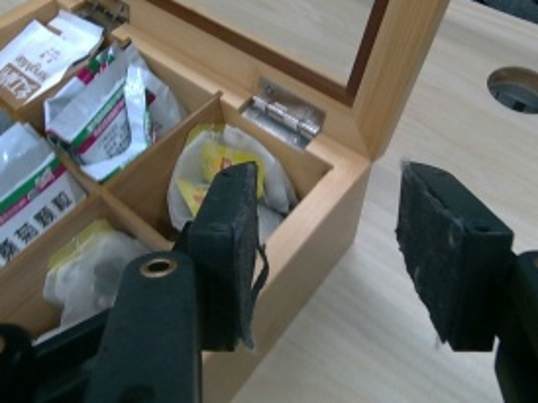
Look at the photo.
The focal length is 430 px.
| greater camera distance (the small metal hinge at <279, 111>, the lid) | The lid. |
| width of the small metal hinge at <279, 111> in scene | 0.02 m. |
